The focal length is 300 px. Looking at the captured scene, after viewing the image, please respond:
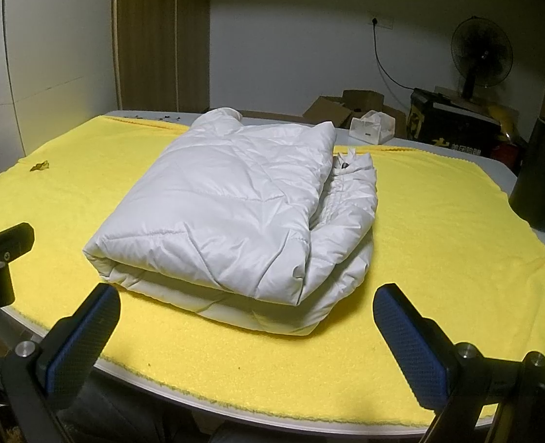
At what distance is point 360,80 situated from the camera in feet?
6.109

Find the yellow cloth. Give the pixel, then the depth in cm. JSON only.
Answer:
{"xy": [469, 249], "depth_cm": 44.2}

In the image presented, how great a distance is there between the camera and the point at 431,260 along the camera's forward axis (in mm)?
423

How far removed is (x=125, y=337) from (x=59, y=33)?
3.201ft

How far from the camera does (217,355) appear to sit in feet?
0.950

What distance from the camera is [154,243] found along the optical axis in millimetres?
316

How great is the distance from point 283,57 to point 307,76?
0.217m

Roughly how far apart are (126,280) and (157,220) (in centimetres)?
10.5

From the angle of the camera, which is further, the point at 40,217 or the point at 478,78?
the point at 478,78

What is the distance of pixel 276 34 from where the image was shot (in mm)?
1809

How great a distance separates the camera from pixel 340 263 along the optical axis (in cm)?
32.3

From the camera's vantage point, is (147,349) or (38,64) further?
(38,64)

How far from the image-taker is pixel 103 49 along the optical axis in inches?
35.47

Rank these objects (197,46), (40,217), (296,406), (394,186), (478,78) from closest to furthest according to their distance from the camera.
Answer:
(296,406)
(40,217)
(394,186)
(478,78)
(197,46)

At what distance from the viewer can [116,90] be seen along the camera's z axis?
3.535ft

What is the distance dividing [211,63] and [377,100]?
1239mm

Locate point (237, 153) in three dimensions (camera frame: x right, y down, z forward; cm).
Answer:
(-5.3, -10.4, 45.3)

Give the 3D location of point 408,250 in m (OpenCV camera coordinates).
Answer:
(0.215, 0.048, 0.442)
